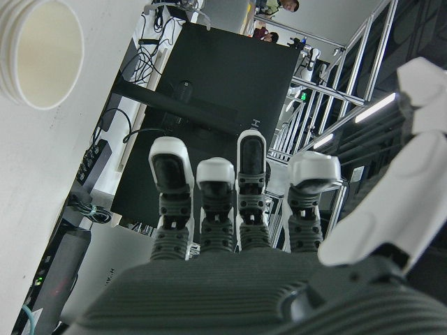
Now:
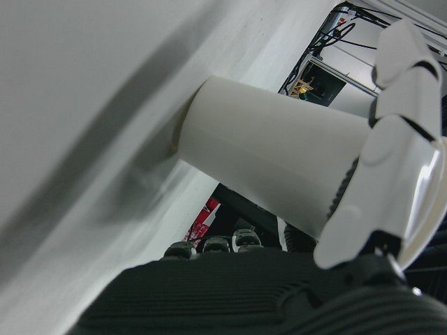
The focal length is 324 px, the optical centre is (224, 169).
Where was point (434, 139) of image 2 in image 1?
out of view
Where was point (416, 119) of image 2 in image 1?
out of view
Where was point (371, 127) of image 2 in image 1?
on the gripper
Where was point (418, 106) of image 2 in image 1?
out of view
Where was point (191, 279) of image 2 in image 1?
on the gripper
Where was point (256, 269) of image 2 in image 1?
on the gripper
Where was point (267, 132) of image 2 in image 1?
out of view
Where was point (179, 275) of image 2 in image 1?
on the gripper
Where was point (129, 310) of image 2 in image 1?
on the gripper
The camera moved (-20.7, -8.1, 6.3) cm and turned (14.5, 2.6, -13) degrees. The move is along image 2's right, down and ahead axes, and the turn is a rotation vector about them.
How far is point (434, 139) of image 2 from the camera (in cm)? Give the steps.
Match in image 1: out of view, so can't triangulate
Depth by eye ≈ 8.8 cm
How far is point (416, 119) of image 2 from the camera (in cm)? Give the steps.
Match in image 1: out of view, so can't triangulate
Depth by eye ≈ 8.8 cm
